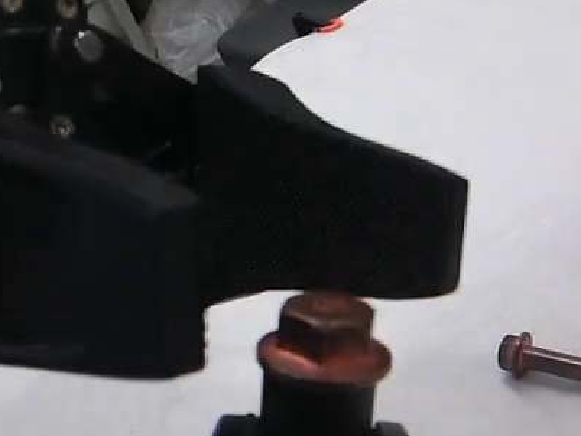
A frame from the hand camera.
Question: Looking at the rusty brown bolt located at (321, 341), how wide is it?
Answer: 16 mm wide.

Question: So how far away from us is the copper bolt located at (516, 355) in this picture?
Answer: 288 mm.

